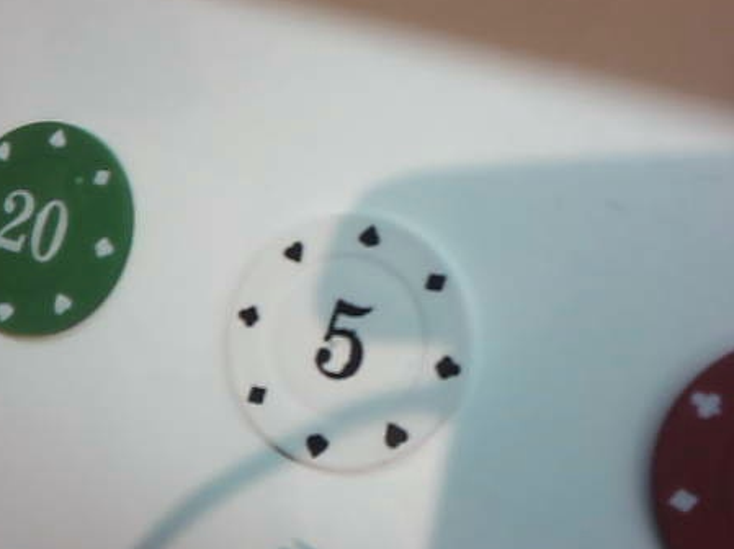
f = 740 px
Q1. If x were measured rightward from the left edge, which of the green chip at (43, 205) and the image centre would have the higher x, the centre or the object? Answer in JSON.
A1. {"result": "the centre"}

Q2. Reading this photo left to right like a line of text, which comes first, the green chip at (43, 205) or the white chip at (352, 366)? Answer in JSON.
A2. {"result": "the green chip"}

